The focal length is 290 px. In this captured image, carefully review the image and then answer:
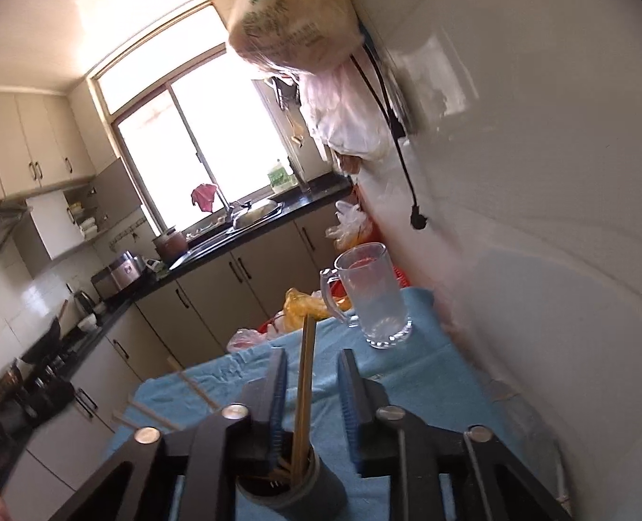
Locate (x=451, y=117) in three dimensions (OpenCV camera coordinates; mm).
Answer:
(178, -198, 333)

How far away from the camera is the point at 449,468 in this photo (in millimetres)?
58

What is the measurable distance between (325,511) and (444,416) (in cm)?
17.4

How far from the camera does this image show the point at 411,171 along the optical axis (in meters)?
0.575

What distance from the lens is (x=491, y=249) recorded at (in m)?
0.384

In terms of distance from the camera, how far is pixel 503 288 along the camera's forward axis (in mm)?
382

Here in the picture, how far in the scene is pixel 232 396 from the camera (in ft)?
1.512

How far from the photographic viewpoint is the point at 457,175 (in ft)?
1.301

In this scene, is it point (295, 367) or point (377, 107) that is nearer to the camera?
point (295, 367)

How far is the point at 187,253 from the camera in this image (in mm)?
1766

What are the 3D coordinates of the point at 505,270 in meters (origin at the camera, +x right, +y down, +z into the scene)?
(0.269, 0.010, 0.363)

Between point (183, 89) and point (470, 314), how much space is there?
220.2cm

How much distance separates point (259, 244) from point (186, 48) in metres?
1.657

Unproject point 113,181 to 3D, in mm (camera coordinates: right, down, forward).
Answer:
(-1551, -632, 1720)

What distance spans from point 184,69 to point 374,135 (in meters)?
1.906

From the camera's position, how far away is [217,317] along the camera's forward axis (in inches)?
61.98

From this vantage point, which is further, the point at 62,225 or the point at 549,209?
the point at 62,225

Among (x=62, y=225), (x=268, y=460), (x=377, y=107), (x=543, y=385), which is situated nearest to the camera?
(x=268, y=460)

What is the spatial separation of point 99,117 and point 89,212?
2.501 ft

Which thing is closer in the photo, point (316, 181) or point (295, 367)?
point (295, 367)

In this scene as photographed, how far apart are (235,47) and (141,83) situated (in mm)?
1949

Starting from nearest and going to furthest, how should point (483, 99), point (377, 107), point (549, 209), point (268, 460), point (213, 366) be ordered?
point (268, 460) < point (549, 209) < point (483, 99) < point (377, 107) < point (213, 366)

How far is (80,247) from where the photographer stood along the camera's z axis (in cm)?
158.1
